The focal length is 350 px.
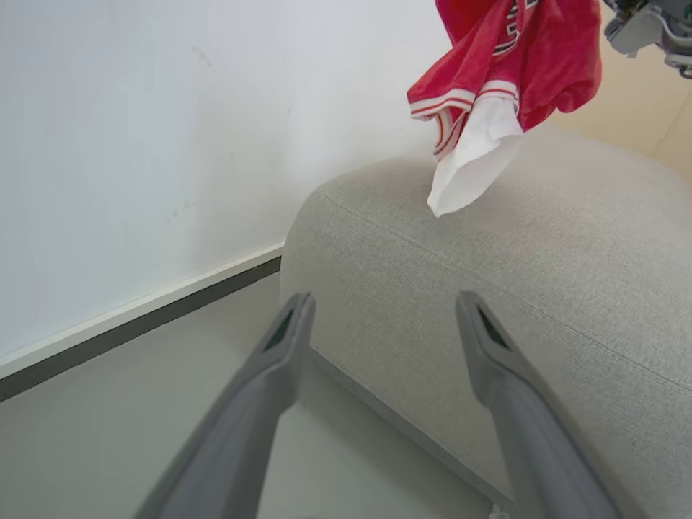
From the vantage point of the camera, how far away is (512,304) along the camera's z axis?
33.7 cm

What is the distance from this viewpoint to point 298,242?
483 millimetres

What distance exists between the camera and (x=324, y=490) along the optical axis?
46.3 cm

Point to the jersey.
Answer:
(512,58)

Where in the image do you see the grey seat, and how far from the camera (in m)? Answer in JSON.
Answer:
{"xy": [563, 288], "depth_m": 0.335}

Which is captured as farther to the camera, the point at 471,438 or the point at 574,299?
the point at 471,438

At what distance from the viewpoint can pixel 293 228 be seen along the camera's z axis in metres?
0.495

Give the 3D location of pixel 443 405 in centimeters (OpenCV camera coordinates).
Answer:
(11.4, 17.1, 39.5)

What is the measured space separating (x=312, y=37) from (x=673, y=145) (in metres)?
1.372

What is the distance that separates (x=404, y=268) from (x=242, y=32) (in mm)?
438

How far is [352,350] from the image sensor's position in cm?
46.7

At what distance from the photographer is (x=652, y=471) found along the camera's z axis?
278 mm

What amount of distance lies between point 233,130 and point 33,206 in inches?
11.51

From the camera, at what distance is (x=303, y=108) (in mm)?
693

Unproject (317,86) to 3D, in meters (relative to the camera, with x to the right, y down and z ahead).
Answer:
(-0.053, -0.333, 0.693)

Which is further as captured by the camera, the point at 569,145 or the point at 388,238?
the point at 569,145

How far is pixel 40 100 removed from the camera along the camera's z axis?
407mm

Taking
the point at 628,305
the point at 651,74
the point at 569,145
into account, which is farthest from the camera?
the point at 651,74

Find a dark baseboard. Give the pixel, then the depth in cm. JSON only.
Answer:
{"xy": [95, 339], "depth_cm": 57.4}

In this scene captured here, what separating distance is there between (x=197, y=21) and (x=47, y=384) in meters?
0.565
